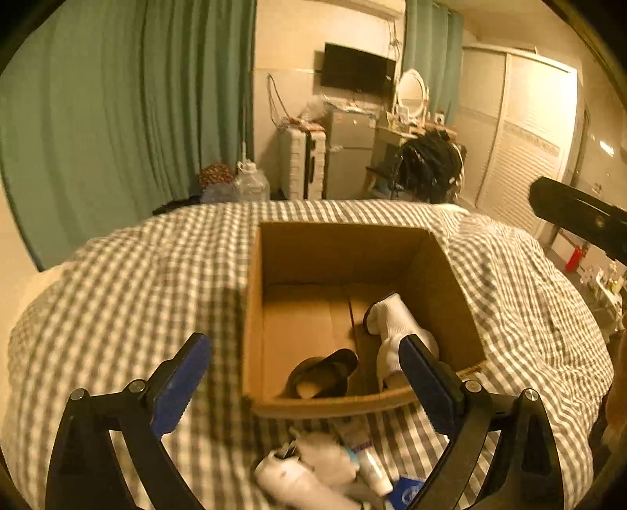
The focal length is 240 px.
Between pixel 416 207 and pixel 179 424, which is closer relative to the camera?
pixel 179 424

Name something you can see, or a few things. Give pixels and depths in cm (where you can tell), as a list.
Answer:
- blue packet (408, 494)
- black slipper (325, 373): 24.3 cm
- checked bed cover (129, 298): 22.7 cm
- tube (368, 455): 18.0 cm
- open cardboard box (270, 259): 28.6 cm

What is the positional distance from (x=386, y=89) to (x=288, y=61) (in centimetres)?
93.4

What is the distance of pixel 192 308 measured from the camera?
0.868 feet

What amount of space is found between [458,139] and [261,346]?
301.0 cm

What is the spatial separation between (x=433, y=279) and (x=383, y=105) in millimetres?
2259

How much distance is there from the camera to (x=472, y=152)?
1.935 meters

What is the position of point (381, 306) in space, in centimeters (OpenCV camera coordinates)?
(9.0, 4.5, 26.9)

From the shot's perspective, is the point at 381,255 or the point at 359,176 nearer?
the point at 381,255

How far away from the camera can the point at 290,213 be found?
1.441 ft

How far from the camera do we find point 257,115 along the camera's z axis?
165.0cm

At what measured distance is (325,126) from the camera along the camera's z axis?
160.2cm

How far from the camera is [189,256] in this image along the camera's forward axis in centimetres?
31.6

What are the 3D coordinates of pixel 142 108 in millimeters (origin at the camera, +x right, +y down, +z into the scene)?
(-1228, -1217, 1216)

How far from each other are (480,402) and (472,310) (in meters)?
0.304

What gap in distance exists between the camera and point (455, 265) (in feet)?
1.148

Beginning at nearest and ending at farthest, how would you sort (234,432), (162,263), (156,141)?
(234,432), (162,263), (156,141)

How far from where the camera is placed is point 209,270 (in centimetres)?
31.0
